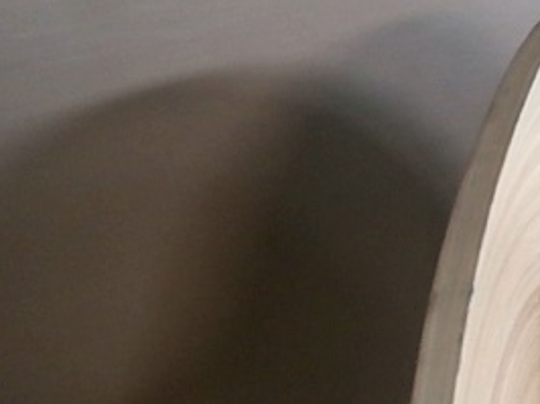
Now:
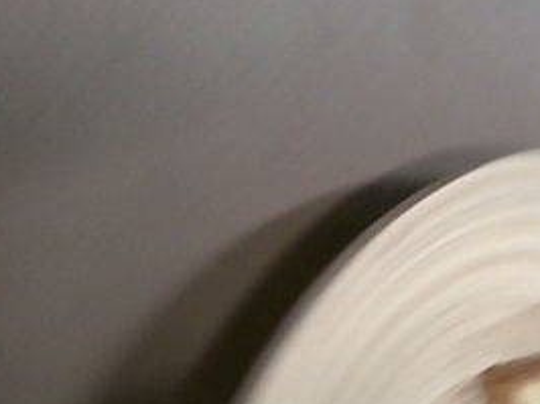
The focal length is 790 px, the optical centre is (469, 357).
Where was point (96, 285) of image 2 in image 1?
out of view
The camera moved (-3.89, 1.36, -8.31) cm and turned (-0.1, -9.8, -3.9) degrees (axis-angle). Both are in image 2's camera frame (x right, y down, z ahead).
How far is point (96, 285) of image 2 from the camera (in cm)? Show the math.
Same point in image 1: out of view, so can't triangulate
Depth ≈ 21.3 cm
